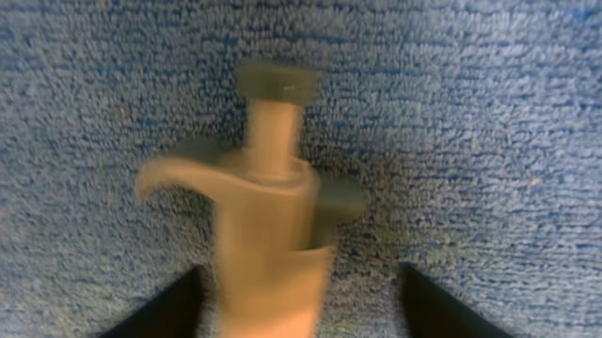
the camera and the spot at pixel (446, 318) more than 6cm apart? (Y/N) Y
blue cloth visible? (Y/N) Y
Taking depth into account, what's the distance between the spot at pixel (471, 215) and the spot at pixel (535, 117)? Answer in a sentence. The distance of the spot at pixel (471, 215) from the spot at pixel (535, 117) is about 3.1cm.
